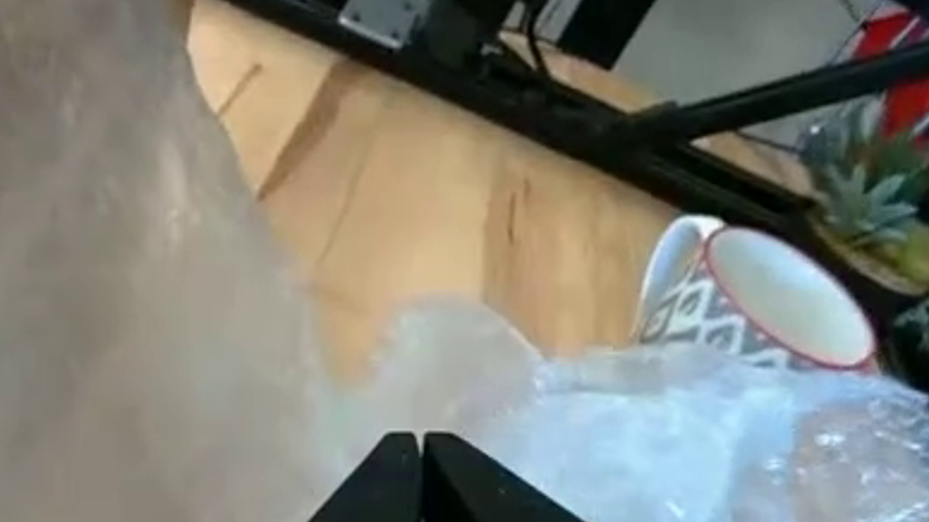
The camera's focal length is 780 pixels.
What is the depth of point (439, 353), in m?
0.377
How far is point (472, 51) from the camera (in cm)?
55.7
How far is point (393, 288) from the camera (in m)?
0.411
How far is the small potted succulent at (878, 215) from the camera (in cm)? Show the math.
True size ≈ 14.5 cm
Edges: (859, 108), (897, 315)
Apparent size = √((897 - 859)² + (315 - 108)²) = 210 px
Depth = focal length × true size / apparent size = 780 × 14.5 / 210 = 53.9 cm
